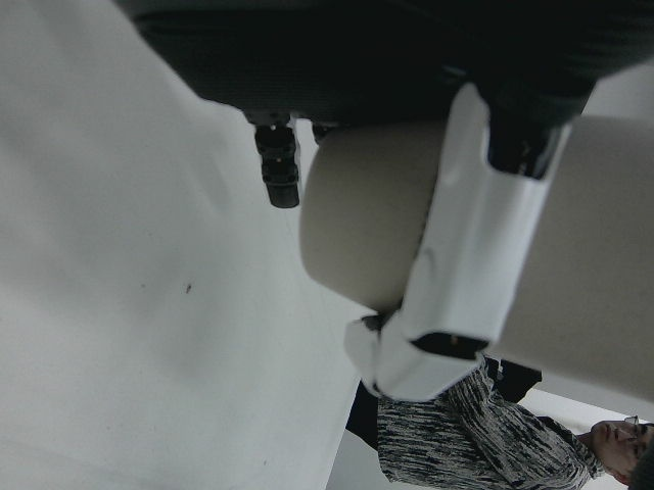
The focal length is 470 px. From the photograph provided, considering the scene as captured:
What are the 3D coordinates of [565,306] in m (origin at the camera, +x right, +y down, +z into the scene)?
(0.045, 0.012, 0.090)

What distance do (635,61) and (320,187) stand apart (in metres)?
0.07

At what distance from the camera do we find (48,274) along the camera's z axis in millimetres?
224

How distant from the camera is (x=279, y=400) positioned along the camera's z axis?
618 millimetres

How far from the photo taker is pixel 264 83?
0.286 ft

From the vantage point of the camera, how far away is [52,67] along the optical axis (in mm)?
201

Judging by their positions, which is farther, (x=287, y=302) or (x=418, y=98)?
(x=287, y=302)

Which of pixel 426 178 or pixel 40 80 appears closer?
pixel 426 178

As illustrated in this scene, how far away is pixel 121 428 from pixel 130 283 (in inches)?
3.99

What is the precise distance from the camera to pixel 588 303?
0.09m

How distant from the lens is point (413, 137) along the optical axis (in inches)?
4.04

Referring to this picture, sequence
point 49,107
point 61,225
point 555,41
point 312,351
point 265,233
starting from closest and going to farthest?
point 555,41, point 49,107, point 61,225, point 265,233, point 312,351

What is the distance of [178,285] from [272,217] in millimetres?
146

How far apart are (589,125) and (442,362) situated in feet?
0.20

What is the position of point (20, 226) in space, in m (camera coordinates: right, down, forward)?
(-0.133, -0.007, 0.204)

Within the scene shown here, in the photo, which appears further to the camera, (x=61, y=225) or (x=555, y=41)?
(x=61, y=225)

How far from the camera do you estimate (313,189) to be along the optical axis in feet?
0.37

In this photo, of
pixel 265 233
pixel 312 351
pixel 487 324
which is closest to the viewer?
pixel 487 324

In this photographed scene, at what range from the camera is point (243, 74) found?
0.09m

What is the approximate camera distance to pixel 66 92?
8.26 inches

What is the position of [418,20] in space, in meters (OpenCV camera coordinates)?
(0.013, -0.033, 0.070)

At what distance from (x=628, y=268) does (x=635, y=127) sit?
33 millimetres

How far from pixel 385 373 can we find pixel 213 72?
69 millimetres
